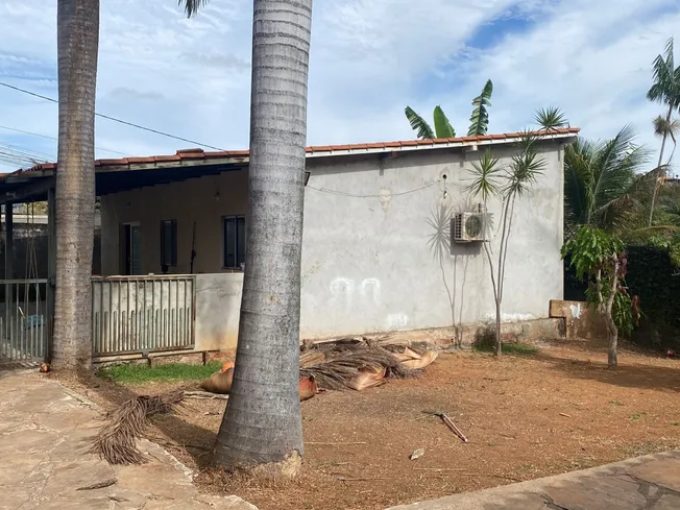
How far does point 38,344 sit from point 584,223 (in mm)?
13781

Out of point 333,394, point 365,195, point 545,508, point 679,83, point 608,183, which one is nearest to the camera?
point 545,508

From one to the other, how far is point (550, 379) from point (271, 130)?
649 centimetres

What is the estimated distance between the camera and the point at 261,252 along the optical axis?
16.4 feet

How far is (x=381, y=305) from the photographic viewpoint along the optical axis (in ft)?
38.6

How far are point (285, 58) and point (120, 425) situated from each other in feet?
11.6

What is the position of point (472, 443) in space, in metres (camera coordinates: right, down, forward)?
(1.23, 1.74, 6.24)

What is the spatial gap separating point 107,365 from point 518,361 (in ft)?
21.5

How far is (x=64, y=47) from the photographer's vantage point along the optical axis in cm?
905

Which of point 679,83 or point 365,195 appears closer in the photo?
point 365,195

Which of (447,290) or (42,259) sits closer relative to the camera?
(447,290)

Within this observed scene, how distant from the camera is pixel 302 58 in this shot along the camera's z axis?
5200 mm

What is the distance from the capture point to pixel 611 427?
272 inches

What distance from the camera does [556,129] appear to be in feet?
42.8

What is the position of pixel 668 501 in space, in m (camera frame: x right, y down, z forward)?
(2.32, 1.74, 4.74)

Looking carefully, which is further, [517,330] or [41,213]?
[41,213]

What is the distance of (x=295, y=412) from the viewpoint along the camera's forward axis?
5064 mm

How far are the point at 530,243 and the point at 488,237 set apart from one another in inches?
45.7

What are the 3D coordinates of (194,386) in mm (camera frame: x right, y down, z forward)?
(-1785, 1614, 8383)

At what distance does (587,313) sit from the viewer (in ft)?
46.8

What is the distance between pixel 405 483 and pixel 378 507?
560 mm

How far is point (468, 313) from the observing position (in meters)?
12.8

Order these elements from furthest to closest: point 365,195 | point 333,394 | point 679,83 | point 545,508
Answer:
point 679,83, point 365,195, point 333,394, point 545,508
